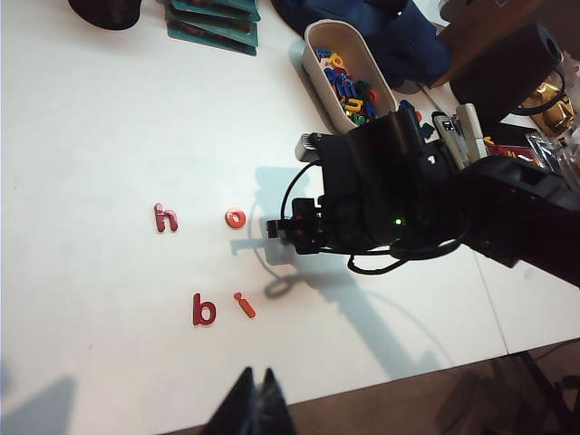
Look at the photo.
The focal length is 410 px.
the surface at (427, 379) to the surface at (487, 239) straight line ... 1.308 m.
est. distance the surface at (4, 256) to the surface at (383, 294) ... 0.428 m.
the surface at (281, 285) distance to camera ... 0.489 m.
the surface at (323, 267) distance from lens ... 0.528 m.
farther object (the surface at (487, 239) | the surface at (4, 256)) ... The surface at (4, 256).
